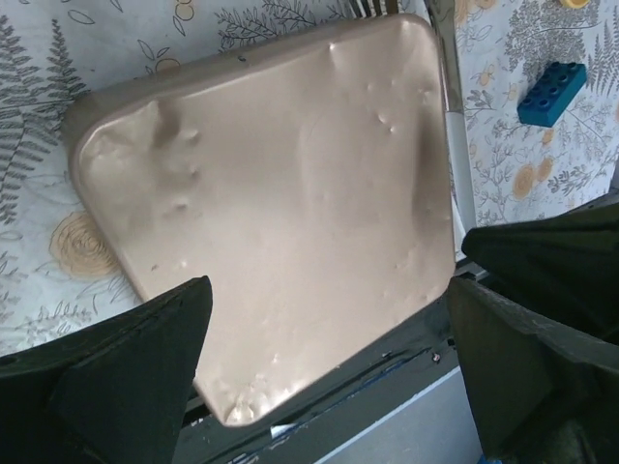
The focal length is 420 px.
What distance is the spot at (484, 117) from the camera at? ~36.3 cm
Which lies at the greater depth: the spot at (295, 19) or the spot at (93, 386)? the spot at (295, 19)
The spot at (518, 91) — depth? ~37.8 cm
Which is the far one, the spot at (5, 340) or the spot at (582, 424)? the spot at (5, 340)
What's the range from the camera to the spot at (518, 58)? ~36.2 cm
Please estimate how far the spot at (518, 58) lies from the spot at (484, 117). ~6.3 cm
